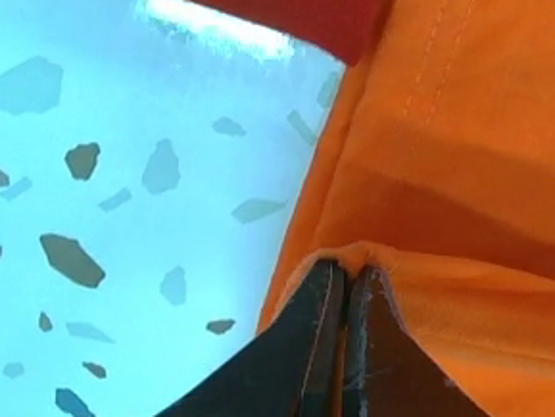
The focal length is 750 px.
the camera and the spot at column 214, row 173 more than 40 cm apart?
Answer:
No.
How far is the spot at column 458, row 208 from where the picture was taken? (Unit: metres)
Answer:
About 0.197 m.
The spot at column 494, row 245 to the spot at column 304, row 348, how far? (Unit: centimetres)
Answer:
About 11.5 cm.
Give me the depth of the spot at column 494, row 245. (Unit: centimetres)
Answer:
About 20.0 cm.
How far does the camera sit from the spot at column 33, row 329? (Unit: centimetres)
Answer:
About 24.3 cm.
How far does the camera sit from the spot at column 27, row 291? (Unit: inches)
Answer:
About 9.3 in.
